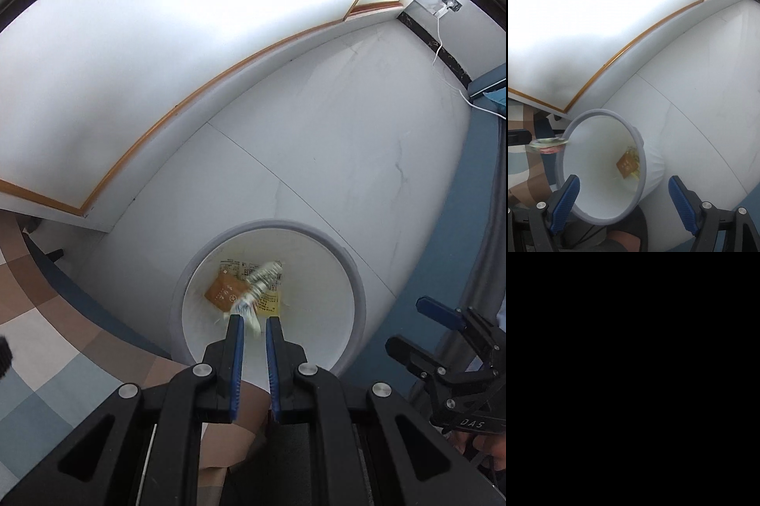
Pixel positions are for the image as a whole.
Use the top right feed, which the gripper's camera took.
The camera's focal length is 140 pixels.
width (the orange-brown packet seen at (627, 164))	5 cm
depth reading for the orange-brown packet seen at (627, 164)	39 cm
